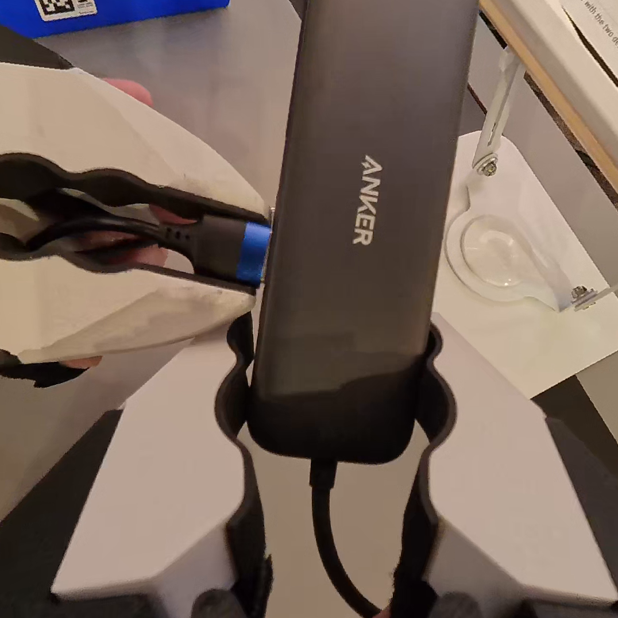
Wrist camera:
does the spot at pixel <535, 101> sit further than 9.7 inches away from the lens
Yep.

does the spot at pixel <158, 611> sit further than 6 inches away from the lens
Nope.

does the spot at pixel <169, 228> sit further than 2 inches away from the lens
Yep.

does the spot at pixel <605, 65> sit further than 5 inches away from the lens
Yep.

does the spot at pixel <591, 575> sit further than 5 inches away from the lens
Nope.

does the spot at pixel <581, 282> sit further than 8 inches away from the lens
Yep.

What's the range from the camera to the spot at pixel <294, 545>, in inches?
10.8

